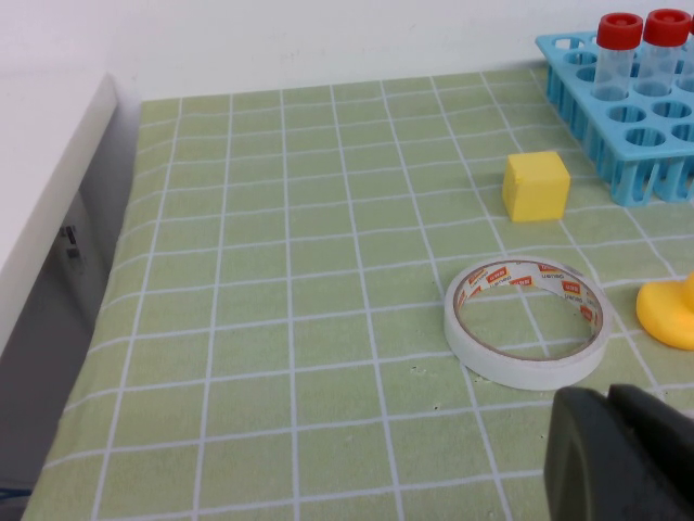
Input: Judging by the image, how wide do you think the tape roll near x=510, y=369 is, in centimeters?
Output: Around 8.9cm
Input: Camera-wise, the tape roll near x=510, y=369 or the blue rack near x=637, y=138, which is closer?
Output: The tape roll
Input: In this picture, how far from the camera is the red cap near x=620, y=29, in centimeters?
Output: Around 45.8cm
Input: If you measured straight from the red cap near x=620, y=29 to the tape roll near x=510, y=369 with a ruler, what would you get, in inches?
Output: Around 10.3in
